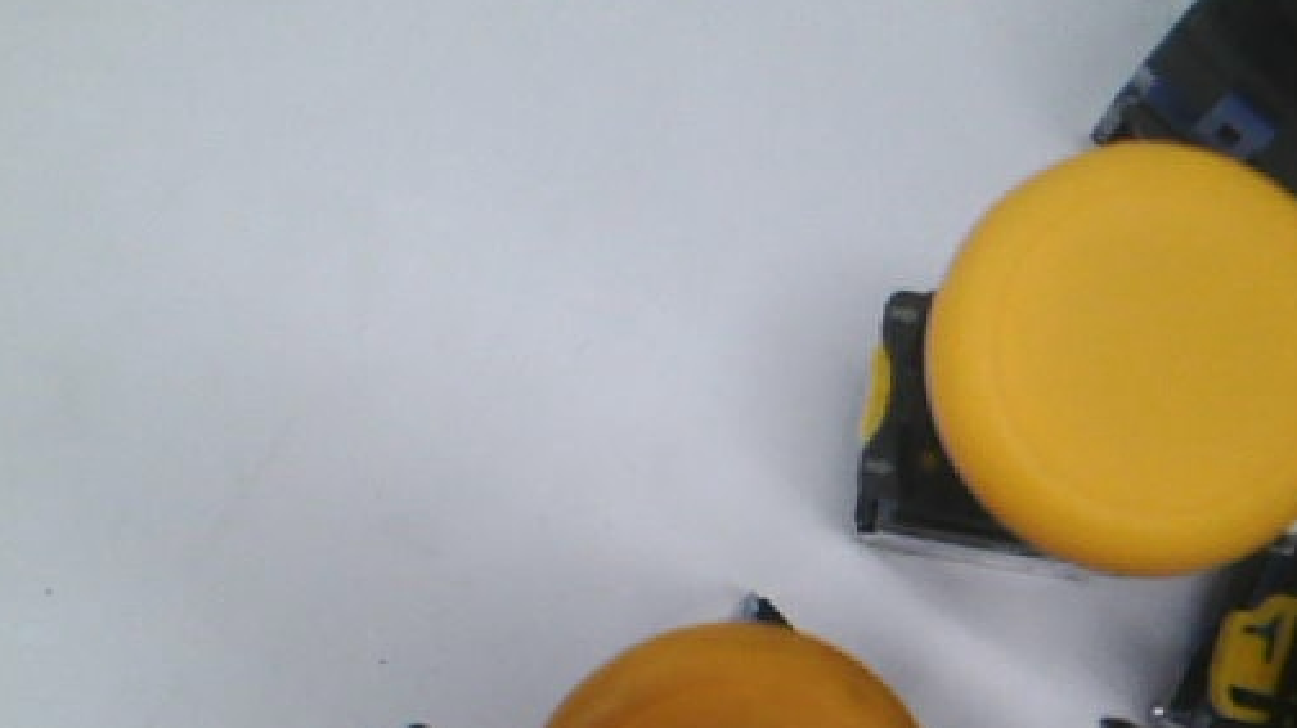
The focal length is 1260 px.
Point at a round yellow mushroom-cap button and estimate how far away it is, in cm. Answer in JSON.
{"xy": [1146, 338], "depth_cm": 11.0}
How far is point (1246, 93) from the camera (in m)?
0.155
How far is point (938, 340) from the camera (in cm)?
11.2
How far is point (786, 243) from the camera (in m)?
0.188
